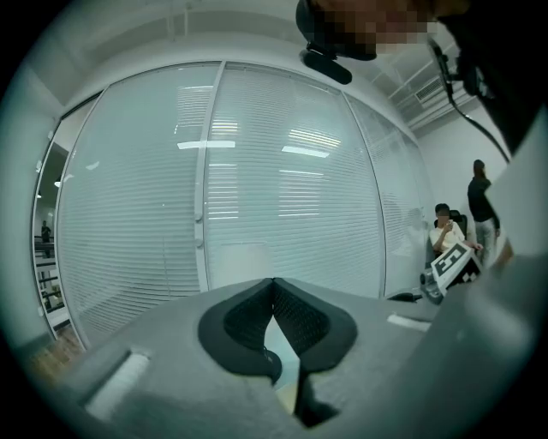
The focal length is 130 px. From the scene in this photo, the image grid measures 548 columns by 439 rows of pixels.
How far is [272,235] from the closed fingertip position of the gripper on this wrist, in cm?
42.6

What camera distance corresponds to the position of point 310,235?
22.91 inches

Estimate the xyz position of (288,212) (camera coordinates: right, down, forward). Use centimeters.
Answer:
(6.7, -2.1, 56.6)

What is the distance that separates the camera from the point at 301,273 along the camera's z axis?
0.55m

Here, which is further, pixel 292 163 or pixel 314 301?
pixel 292 163

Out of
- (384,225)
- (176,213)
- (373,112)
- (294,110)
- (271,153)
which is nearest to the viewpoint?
(176,213)

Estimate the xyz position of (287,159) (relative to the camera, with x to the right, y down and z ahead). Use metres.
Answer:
(0.070, -0.279, 0.599)

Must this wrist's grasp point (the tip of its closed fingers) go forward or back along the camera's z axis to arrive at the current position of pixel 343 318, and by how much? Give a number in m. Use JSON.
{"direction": "back", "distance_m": 0.065}

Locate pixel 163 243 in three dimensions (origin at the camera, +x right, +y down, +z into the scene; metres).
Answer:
(-0.428, 0.102, 0.410)

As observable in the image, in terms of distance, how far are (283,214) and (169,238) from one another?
477mm

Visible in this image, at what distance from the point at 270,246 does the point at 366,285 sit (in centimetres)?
68.9

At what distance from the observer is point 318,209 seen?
2.004 ft

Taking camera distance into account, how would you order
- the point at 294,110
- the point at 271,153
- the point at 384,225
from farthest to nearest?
the point at 384,225
the point at 294,110
the point at 271,153

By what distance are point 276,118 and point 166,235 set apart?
0.78 metres

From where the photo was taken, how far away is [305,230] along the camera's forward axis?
0.58 metres

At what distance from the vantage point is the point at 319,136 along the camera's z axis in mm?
684

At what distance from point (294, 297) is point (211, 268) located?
0.48 m

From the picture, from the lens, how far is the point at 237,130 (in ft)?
1.81

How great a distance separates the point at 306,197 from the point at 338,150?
43.0cm

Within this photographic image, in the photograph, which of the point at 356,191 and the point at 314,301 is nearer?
the point at 314,301

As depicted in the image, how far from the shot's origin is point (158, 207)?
1.376ft

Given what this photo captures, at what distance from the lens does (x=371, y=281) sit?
66.7cm

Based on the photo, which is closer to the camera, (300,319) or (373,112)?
(300,319)

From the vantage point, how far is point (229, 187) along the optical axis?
51.0 centimetres

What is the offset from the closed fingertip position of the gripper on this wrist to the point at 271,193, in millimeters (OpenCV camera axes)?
(-16, -156, 446)

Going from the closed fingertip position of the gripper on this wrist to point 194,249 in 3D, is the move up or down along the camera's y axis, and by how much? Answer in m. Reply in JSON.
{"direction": "down", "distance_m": 0.070}

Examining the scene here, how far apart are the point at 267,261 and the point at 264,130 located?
2.070 ft
